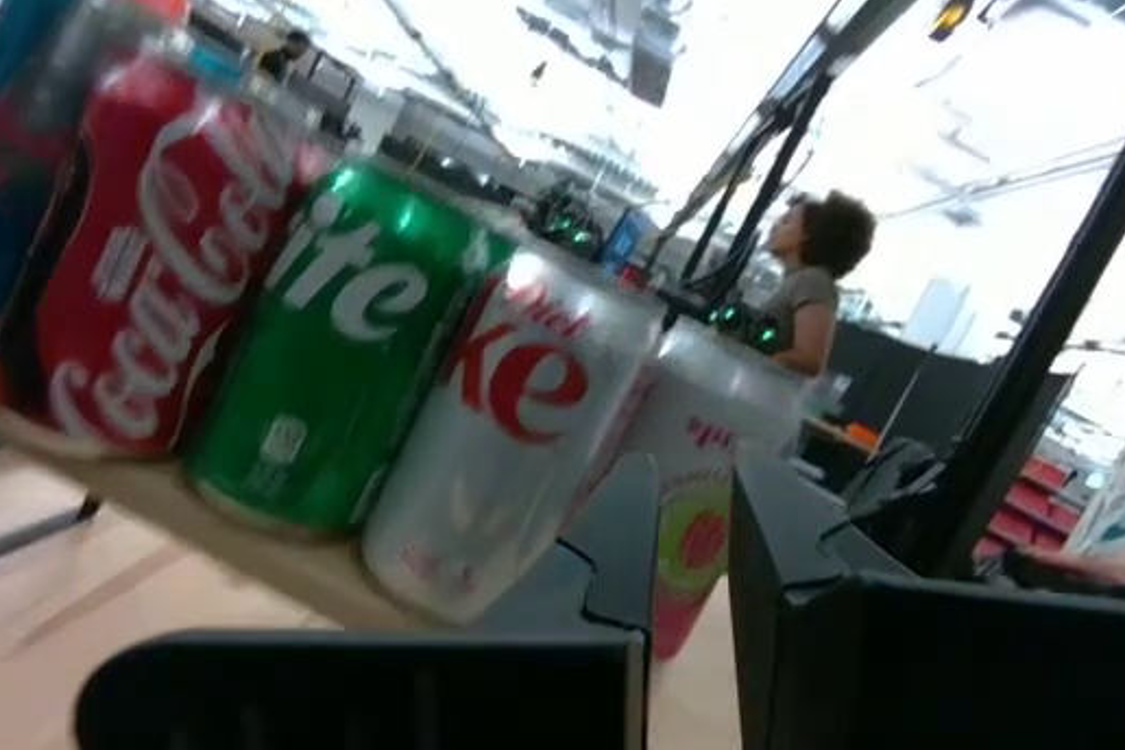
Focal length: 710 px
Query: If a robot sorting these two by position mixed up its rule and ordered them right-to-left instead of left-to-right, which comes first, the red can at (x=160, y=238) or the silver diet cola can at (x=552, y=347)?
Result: the silver diet cola can
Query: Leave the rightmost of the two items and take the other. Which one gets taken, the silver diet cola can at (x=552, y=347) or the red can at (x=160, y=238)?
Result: the red can
